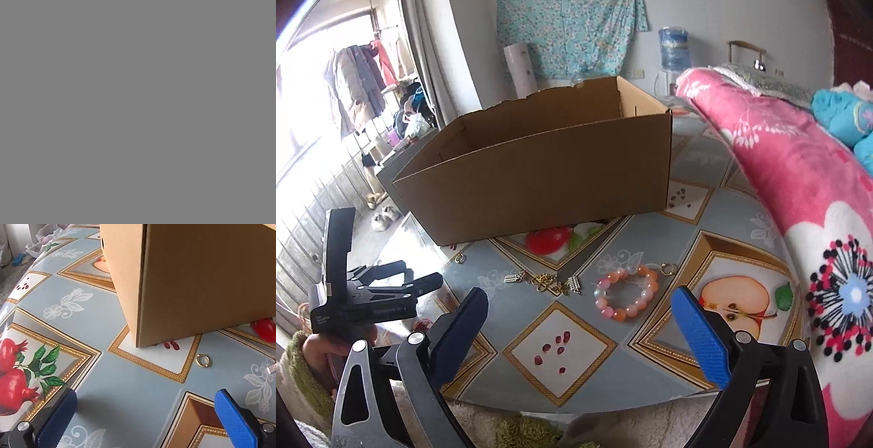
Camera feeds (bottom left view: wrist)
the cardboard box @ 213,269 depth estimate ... 9 centimeters.
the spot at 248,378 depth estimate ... 13 centimeters.
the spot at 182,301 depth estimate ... 11 centimeters.
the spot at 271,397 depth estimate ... 11 centimeters.
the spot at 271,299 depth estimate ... 14 centimeters.
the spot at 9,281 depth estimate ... 103 centimeters.
